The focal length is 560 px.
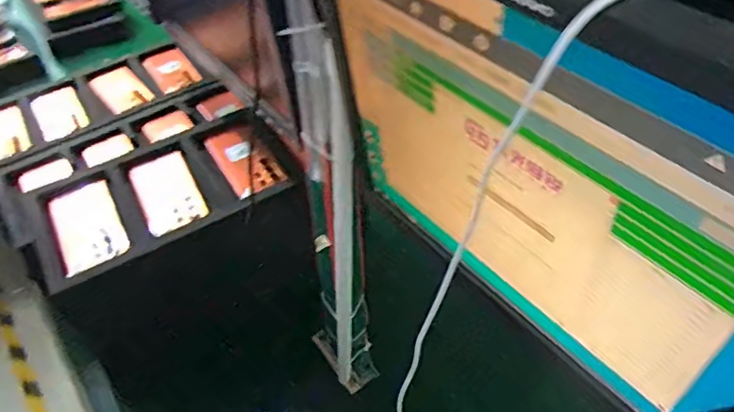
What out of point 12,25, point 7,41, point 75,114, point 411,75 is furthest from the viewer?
point 12,25

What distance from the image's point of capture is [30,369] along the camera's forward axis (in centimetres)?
170.9

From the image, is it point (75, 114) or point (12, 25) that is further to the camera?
point (12, 25)

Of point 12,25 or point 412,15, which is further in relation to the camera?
point 12,25

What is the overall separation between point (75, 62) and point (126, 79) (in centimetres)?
49.1

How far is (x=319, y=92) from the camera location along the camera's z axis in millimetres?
540

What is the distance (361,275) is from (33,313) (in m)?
1.47

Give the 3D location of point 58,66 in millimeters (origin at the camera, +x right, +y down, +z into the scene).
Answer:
(-898, -407, 1627)

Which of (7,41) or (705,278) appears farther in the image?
(7,41)

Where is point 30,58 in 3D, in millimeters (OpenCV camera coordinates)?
(-942, -412, 1563)

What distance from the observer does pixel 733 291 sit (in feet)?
0.86

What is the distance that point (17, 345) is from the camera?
68.15 inches

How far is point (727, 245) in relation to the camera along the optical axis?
24.6 cm

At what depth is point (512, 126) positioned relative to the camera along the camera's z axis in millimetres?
262

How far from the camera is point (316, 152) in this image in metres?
0.60

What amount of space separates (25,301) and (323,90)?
1690mm

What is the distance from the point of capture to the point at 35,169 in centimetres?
103.6

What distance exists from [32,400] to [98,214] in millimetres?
1126

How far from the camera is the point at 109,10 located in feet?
5.63

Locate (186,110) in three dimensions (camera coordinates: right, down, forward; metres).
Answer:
(-0.380, -0.200, 1.171)

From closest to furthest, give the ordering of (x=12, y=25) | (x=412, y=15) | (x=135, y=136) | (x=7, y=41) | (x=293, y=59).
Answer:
(x=412, y=15)
(x=293, y=59)
(x=135, y=136)
(x=7, y=41)
(x=12, y=25)

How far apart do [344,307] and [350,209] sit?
188 mm

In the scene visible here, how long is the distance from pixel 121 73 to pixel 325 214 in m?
0.84
